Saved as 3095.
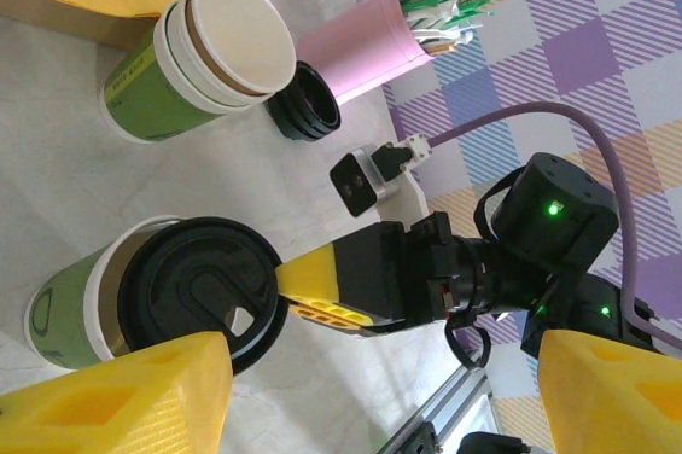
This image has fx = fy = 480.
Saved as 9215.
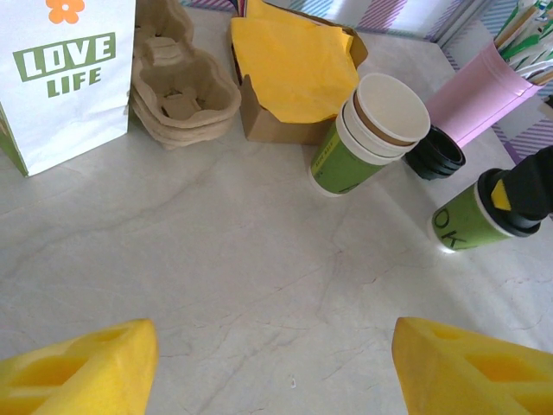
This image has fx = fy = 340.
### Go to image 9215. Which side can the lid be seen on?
Right

